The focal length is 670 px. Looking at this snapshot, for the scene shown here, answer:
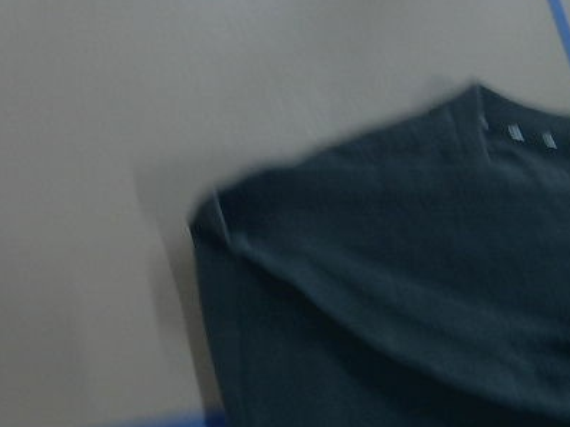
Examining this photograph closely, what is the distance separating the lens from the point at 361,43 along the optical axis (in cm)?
34.2

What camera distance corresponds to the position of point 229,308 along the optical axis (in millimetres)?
277

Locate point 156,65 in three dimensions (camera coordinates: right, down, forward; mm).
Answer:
(-59, -68, 300)

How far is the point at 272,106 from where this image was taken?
1.031 ft

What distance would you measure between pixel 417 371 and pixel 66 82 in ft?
0.645

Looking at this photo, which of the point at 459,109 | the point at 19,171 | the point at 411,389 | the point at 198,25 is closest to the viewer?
the point at 19,171

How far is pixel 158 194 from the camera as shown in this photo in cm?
28.3

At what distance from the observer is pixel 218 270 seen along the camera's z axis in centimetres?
28.0

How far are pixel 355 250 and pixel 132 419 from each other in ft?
0.389

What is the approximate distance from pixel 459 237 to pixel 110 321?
0.166 metres

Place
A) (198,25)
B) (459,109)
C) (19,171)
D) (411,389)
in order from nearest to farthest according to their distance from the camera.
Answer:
(19,171)
(411,389)
(198,25)
(459,109)

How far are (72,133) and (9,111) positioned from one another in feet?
0.089

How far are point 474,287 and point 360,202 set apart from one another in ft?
0.222

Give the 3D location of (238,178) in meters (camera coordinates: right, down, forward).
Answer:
(-0.021, -0.016, 0.296)

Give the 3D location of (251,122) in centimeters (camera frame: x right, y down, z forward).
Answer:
(-1.6, -4.2, 30.8)

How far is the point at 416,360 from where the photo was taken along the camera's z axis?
293 mm

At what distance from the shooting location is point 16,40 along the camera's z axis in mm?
281

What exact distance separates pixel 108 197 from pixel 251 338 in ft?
0.275

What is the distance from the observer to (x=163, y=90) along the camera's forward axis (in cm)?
29.8

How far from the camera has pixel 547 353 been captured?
320 millimetres

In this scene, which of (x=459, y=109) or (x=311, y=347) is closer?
(x=311, y=347)
